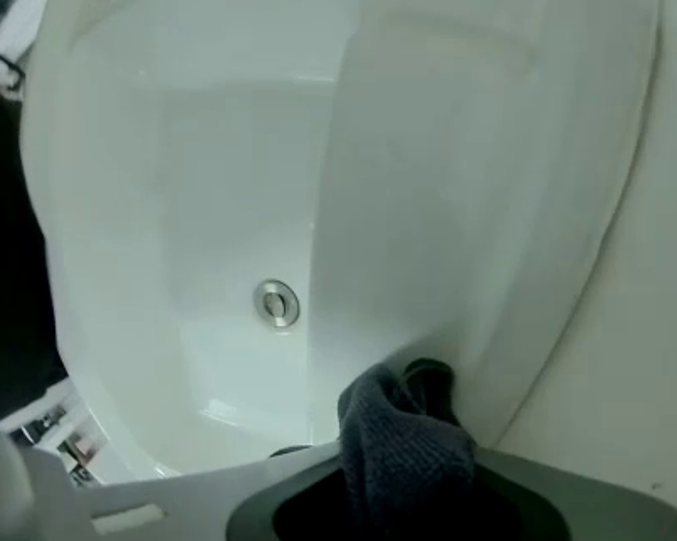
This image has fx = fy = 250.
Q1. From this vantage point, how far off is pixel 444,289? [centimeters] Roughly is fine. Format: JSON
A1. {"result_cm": 12}

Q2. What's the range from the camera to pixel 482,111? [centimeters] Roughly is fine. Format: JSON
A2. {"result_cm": 10}

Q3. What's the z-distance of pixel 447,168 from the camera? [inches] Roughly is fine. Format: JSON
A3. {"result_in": 4}

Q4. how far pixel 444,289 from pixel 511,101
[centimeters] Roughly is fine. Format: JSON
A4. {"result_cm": 10}

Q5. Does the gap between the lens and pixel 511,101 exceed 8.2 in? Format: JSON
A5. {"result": false}

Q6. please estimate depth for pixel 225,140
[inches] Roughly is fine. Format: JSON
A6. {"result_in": 11}

